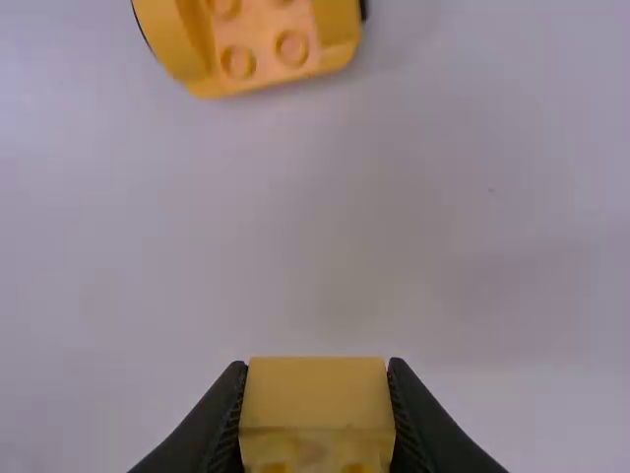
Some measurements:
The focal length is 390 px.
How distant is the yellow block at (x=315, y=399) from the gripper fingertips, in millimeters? 14 mm
